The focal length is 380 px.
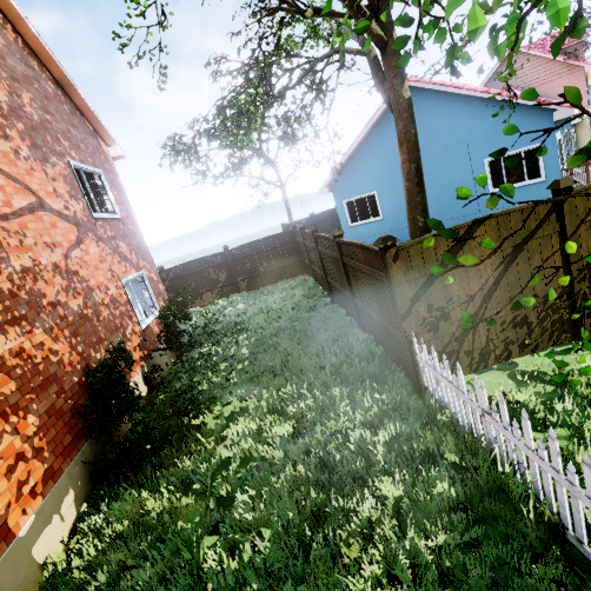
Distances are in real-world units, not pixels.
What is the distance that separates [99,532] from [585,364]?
23.3ft

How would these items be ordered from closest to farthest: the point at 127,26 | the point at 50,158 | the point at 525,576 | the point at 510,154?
the point at 525,576
the point at 50,158
the point at 127,26
the point at 510,154

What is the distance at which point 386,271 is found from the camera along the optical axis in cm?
547

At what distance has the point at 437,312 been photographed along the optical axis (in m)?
5.71

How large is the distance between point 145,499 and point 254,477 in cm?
167

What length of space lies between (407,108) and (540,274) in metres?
4.62

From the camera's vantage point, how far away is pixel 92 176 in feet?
35.1

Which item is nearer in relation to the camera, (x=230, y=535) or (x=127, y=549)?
(x=230, y=535)

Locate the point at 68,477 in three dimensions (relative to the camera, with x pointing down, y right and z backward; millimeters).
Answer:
(2621, -3244, -5518)

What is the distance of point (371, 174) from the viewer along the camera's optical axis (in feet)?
60.4

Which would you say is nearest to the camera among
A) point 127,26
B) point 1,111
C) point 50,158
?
point 1,111

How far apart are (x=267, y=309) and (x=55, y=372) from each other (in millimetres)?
8181

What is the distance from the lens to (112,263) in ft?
31.6

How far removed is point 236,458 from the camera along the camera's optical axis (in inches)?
219

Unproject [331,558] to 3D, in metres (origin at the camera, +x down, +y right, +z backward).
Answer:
(2.55, 0.36, -3.60)

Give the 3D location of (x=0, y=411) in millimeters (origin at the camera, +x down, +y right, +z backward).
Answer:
(1429, -3606, -4754)

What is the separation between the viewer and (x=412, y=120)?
8.22 metres

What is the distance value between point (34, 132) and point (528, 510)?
10.3 m

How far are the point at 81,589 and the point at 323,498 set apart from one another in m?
2.75

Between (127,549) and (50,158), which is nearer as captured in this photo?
(127,549)

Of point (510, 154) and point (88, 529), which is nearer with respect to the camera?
point (88, 529)

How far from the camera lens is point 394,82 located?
8052mm

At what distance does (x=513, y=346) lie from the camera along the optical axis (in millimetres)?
5958
